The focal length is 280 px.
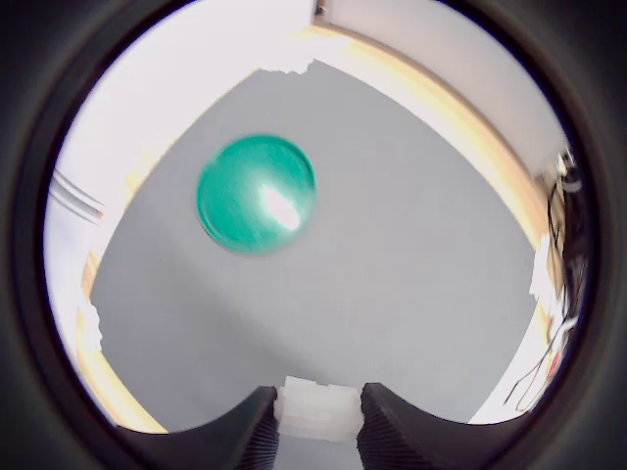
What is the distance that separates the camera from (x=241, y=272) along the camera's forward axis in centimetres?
18.0

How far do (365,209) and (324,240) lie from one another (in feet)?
0.119

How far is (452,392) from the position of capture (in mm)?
167

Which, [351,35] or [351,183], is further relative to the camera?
[351,35]

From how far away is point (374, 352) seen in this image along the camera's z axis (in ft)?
0.572

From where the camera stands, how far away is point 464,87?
20.4 centimetres

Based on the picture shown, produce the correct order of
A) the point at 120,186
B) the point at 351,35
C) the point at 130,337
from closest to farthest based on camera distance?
the point at 130,337
the point at 120,186
the point at 351,35

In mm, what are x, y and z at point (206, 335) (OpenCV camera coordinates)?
(-78, 66, 171)

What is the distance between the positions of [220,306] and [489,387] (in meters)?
0.261

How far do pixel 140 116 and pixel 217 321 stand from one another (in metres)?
0.246

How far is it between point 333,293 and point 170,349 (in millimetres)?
134

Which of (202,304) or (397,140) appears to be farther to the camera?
(397,140)

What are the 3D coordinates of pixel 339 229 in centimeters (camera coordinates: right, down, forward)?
(1.5, -0.9, 18.8)

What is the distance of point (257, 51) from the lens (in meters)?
0.221

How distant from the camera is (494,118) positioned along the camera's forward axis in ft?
0.673

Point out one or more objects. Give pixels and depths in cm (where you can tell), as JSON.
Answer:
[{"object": "lid", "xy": [257, 192], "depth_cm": 18.7}, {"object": "small whitish ridged block", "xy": [318, 409]}]

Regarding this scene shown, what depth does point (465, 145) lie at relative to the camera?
0.681 ft

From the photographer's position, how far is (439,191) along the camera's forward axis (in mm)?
196
